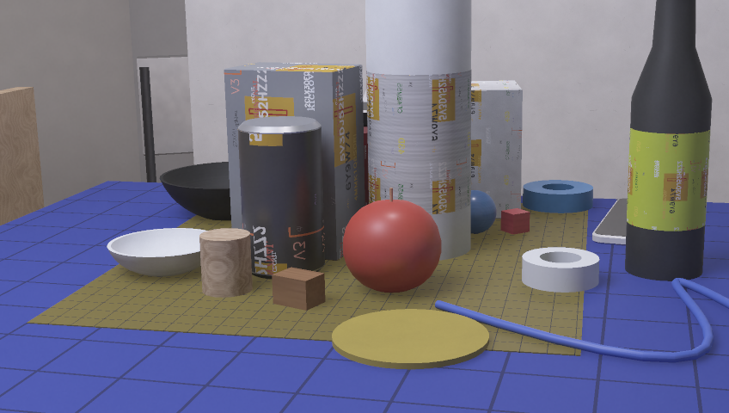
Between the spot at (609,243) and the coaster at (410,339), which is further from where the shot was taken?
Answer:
the spot at (609,243)
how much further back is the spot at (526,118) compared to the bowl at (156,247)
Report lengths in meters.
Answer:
0.478 meters
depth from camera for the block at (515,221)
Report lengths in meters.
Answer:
0.956 meters
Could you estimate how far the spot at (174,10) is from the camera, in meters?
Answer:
4.621 meters
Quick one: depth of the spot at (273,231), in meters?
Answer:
0.822 meters
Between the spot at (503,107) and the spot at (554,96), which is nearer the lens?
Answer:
the spot at (503,107)
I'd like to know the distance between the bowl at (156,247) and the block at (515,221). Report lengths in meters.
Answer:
0.321 meters
